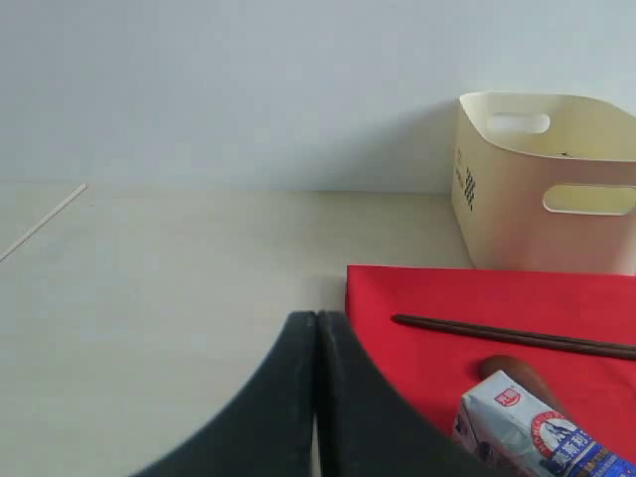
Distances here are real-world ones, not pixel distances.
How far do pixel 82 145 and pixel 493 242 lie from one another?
55.8 centimetres

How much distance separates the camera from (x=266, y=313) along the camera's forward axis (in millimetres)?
451

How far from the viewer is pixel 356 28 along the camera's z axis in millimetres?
600

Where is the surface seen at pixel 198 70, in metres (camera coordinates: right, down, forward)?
(-0.153, -0.190, 0.636)

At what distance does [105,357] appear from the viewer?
0.41m

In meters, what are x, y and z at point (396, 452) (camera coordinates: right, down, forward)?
(0.010, 0.030, 0.064)

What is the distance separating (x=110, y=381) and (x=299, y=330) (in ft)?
1.10

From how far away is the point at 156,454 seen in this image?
0.33m

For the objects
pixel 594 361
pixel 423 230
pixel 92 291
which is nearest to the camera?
pixel 594 361

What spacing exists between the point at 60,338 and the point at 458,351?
33.7 centimetres

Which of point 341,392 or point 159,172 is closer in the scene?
point 341,392

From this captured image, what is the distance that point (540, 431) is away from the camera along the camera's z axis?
0.870 feet

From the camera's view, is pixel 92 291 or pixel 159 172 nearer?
pixel 92 291

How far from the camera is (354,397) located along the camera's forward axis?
7.9cm

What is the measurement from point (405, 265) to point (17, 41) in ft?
1.85

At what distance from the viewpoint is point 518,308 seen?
0.44 metres

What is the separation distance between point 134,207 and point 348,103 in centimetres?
31.4

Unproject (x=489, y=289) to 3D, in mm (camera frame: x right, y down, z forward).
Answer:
(164, 69, 466)

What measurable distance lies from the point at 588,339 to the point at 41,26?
2.300 feet

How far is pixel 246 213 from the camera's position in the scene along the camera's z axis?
636 mm

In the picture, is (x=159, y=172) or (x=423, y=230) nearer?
(x=423, y=230)

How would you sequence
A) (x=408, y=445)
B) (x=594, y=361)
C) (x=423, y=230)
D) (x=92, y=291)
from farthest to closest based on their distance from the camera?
(x=423, y=230)
(x=92, y=291)
(x=594, y=361)
(x=408, y=445)

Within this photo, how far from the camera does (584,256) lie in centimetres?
48.0
